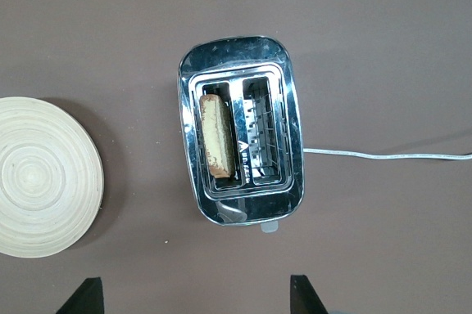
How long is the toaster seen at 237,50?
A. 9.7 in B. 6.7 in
A.
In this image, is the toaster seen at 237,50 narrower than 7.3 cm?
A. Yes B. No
B.
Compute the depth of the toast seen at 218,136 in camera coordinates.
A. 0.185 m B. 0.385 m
B.
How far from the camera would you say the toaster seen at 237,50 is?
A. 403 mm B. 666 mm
A.
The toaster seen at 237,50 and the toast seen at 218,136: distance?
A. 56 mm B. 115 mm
B.
